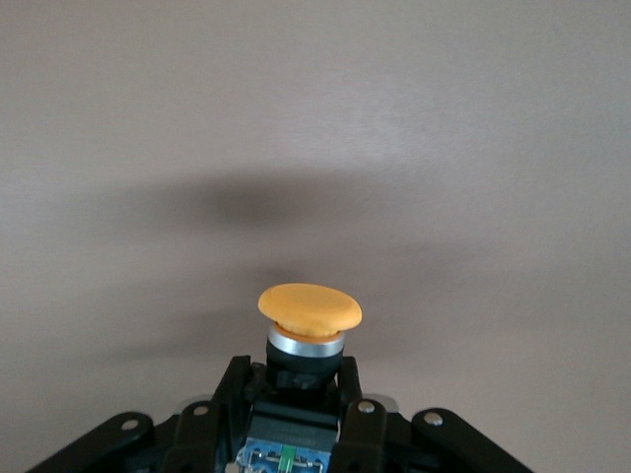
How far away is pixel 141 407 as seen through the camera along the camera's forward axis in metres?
0.239

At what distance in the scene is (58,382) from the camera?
23.5 centimetres

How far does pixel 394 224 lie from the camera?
0.720ft

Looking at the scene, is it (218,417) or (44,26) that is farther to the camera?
(44,26)

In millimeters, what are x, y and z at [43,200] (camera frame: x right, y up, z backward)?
(-156, 21, -216)

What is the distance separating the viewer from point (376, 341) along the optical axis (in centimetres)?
23.2

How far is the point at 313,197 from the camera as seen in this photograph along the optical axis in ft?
0.711

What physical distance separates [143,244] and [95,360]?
0.081 meters

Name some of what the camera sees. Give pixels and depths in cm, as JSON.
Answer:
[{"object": "button", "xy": [309, 324], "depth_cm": 13.7}]

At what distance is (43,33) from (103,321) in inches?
6.39

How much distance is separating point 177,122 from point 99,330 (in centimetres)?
13.4

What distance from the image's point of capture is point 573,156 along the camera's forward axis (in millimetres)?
213

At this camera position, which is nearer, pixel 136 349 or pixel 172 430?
pixel 172 430

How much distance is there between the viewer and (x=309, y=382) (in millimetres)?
139

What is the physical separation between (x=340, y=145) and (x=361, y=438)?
0.153m

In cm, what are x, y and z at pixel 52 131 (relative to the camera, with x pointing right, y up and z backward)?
(-14.7, 5.9, -20.9)

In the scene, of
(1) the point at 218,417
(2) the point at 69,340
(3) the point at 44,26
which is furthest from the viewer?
(2) the point at 69,340

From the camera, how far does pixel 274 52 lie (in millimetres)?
203
